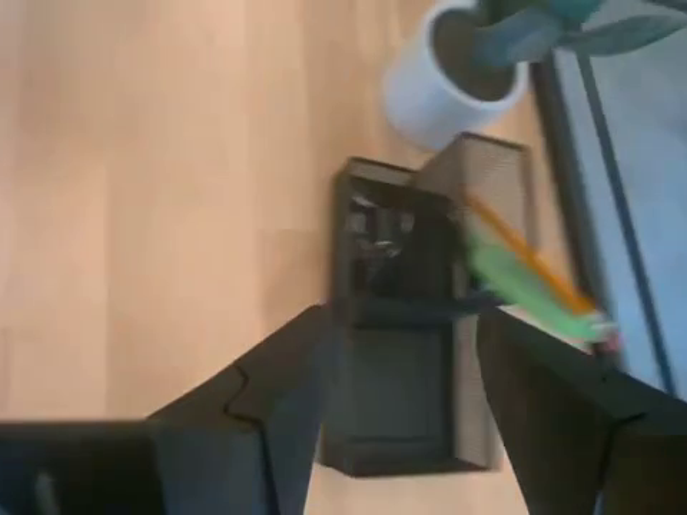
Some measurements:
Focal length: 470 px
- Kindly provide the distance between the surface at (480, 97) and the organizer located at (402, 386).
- about 22.0 centimeters
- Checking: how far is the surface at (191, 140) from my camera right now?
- about 32.6 centimeters
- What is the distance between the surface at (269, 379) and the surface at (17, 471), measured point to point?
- about 3.7 centimeters
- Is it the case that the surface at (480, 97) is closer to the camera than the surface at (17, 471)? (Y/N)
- N
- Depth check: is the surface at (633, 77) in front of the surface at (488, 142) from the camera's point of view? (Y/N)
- N
